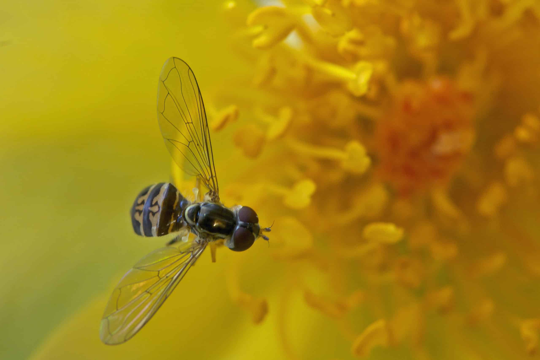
Depth to the yellow stamen at column 346, row 156, please. I need it in mm. Format: JSON
=> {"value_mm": 51}
Give an estimate of the distance between pixel column 366, row 271 and the yellow stamen at column 346, row 156. I need it in mm. Format: JSON
=> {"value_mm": 6}
What is the depth value of pixel column 30, row 154? I need it in mm. Format: JSON
=> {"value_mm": 53}
From the camera, how far is the syrphid fly? I need it in mm. Format: JSON
=> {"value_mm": 48}
